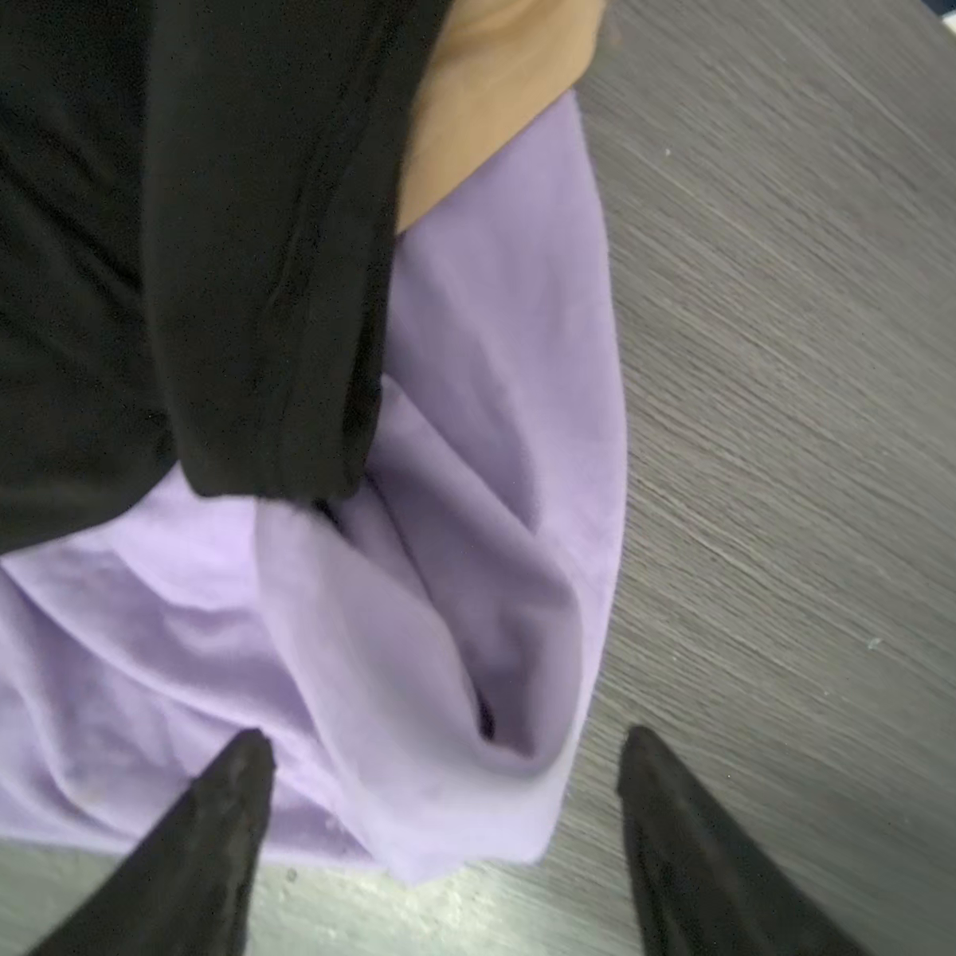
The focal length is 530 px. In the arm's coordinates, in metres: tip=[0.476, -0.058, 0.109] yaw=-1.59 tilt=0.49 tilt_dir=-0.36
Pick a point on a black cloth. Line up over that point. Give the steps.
Black cloth: at (23, 233)
Where the gripper would land: (383, 615)
Error right in the picture ≈ -0.085 m
Error up in the picture ≈ 0.097 m
Picture right, in the arm's axes = (cos(yaw), sin(yaw)) = (cos(-1.59), sin(-1.59)) = (-0.019, -1.000)
Picture up, in the arm's axes = (-sin(yaw), cos(yaw)) = (1.000, -0.019)
Move = error right × picture right + error up × picture up = -0.085 × (-0.019, -1.000) + 0.097 × (1.000, -0.019) = (0.099, 0.083) m
Goal = tip + move = (0.476, -0.058) + (0.099, 0.083) = (0.575, 0.025) m
Length of the move = √(0.099² + 0.083²) = 0.129 m
Lined up already (within 0.02 m)? 0.129 ≥ 0.02, so no
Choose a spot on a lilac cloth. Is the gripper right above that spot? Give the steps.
Lilac cloth: at (23, 705)
Where the gripper would land: (383, 615)
Error right in the picture ≈ -0.109 m
Error up in the picture ≈ -0.018 m
Picture right, in the arm's axes = (cos(yaw), sin(yaw)) = (cos(-1.59), sin(-1.59)) = (-0.019, -1.000)
Picture up, in the arm's axes = (-sin(yaw), cos(yaw)) = (1.000, -0.019)
Move = error right × picture right + error up × picture up = -0.109 × (-0.019, -1.000) + (-0.018) × (1.000, -0.019) = (-0.016, 0.109) m
Goal = tip + move = (0.476, -0.058) + (-0.016, 0.109) = (0.460, 0.051) m
Length of the move = √((-0.016)² + 0.109²) = 0.110 m
Lined up (within 0.02 m)? 0.110 ≥ 0.02, so no
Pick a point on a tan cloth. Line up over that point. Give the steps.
Tan cloth: at (517, 48)
Where the gripper would land: (383, 615)
Error right in the picture ≈ 0.027 m
Error up in the picture ≈ 0.147 m
Picture right, in the arm's axes = (cos(yaw), sin(yaw)) = (cos(-1.59), sin(-1.59)) = (-0.019, -1.000)
Picture up, in the arm's axes = (-sin(yaw), cos(yaw)) = (1.000, -0.019)
Move = error right × picture right + error up × picture up = 0.027 × (-0.019, -1.000) + 0.147 × (1.000, -0.019) = (0.146, -0.030) m
Goal = tip + move = (0.476, -0.058) + (0.146, -0.030) = (0.622, -0.088) m
Length of the move = √(0.146² + (-0.030)²) = 0.149 m
Lined up already (within 0.02 m)? 0.149 ≥ 0.02, so no
